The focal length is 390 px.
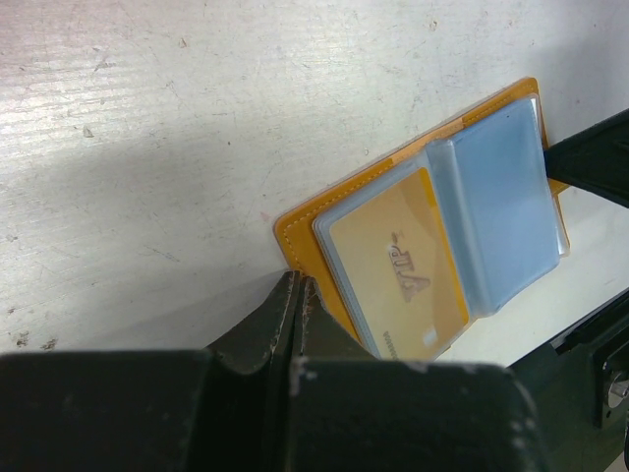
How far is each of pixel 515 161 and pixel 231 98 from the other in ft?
0.44

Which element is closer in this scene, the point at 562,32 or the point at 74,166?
the point at 74,166

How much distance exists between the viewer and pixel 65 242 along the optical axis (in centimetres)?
11.4

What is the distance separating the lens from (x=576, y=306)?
0.853 feet

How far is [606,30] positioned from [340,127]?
18.9cm

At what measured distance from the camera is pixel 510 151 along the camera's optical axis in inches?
7.11

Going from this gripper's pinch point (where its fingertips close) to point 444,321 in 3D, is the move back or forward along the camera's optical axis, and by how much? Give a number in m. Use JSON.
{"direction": "forward", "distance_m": 0.035}

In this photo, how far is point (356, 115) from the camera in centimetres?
15.3

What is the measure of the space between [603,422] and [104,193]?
1.243ft

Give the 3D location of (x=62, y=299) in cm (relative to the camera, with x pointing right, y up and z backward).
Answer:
(-7.6, -1.8, -11.6)

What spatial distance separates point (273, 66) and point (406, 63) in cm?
6.0

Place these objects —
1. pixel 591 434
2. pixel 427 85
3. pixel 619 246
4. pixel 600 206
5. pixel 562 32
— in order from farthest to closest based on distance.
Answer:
pixel 591 434
pixel 619 246
pixel 600 206
pixel 562 32
pixel 427 85

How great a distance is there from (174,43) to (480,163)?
133mm

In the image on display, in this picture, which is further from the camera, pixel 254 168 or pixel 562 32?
pixel 562 32

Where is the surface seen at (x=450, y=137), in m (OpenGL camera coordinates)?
(0.060, 0.045, -0.168)

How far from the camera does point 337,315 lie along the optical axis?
16.1 centimetres

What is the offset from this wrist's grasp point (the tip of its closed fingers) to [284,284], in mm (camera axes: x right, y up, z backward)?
(-4, 2, 19)

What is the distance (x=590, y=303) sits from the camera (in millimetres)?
268

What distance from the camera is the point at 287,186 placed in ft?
0.47

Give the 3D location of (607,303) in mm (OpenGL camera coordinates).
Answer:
(221, -47, -286)

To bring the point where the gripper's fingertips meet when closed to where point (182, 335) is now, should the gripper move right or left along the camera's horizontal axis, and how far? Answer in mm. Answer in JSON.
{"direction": "left", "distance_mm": 41}

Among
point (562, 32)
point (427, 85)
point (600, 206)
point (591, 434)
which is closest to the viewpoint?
point (427, 85)

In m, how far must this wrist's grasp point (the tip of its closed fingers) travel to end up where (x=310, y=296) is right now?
0.03

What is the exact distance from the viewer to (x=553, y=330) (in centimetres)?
25.3

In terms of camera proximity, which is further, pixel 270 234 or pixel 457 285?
pixel 457 285

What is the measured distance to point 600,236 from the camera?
25.8cm

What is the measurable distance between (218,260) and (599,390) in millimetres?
315
